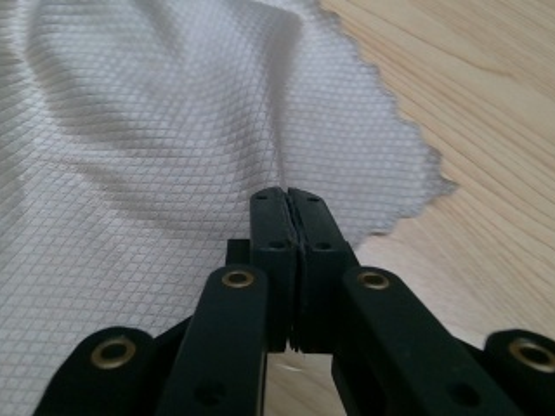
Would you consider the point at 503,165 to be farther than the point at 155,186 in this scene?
Yes

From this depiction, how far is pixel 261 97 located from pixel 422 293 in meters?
0.08

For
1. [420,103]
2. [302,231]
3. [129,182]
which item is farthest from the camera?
[420,103]

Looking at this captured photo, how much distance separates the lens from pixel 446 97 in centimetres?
15.7

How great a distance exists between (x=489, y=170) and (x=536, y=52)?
2.78 inches

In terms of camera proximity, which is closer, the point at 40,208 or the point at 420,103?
the point at 40,208

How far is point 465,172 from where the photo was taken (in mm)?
145

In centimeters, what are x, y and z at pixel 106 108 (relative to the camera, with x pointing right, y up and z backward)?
(-5.3, 3.1, -11.4)

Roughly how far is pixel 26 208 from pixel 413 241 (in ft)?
0.40

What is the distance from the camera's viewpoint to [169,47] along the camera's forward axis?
5.62 inches

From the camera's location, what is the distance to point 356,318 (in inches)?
2.57

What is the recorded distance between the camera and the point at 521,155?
15.2cm

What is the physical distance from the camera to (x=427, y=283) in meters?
0.13

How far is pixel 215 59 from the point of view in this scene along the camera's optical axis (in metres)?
0.14

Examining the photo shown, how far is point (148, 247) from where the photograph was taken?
0.10m

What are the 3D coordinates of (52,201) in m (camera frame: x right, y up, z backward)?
(-0.061, 0.002, -0.099)

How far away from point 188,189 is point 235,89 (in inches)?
1.72
